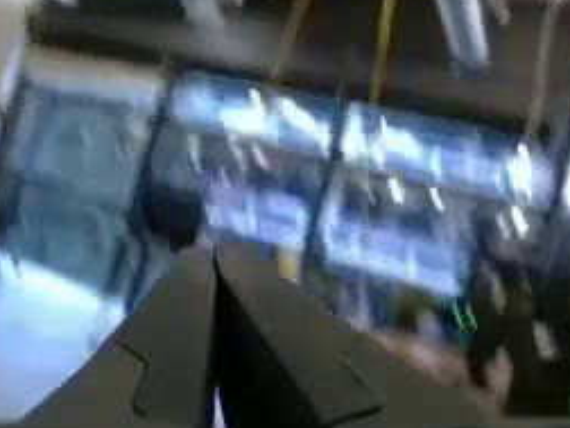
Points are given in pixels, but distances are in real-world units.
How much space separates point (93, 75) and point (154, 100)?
550 millimetres

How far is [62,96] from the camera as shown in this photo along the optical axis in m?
5.261

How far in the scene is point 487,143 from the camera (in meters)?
4.656

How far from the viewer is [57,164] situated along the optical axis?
520.2cm

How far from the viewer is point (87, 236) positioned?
16.668ft

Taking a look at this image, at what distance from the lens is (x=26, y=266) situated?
5.164 metres

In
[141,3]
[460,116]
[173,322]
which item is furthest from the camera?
[141,3]

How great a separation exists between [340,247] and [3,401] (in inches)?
89.57

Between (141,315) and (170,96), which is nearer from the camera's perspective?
(141,315)

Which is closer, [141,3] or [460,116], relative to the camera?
[460,116]

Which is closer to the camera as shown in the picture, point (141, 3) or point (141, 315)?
point (141, 315)

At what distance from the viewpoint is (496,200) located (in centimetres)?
460.5

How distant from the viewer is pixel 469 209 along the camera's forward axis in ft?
15.206

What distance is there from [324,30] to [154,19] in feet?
4.048

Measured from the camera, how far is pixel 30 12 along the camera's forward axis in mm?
5284

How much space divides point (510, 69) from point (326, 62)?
1.091 metres

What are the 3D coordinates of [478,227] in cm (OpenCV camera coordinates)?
(109.4, 6.6, 461.0)

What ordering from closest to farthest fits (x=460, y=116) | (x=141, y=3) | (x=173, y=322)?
1. (x=173, y=322)
2. (x=460, y=116)
3. (x=141, y=3)

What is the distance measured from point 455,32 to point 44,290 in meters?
3.229

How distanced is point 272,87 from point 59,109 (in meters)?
1.615

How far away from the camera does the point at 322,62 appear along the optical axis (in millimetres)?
4905

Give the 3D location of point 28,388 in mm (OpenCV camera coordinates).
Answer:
(-1288, 879, 3578)

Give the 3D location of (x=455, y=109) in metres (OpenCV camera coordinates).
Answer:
(1.008, -0.646, 4.714)
